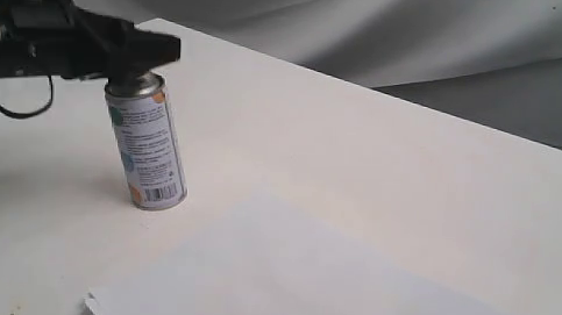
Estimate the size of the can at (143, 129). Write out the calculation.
Physical span ≈ 13.8 cm
Edge pixels: (132, 78), (161, 208)
Span in the image = √((161 - 132)² + (208 - 78)²) = 133 px
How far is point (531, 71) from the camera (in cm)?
92.5
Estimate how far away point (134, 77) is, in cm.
53.3
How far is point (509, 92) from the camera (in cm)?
97.1
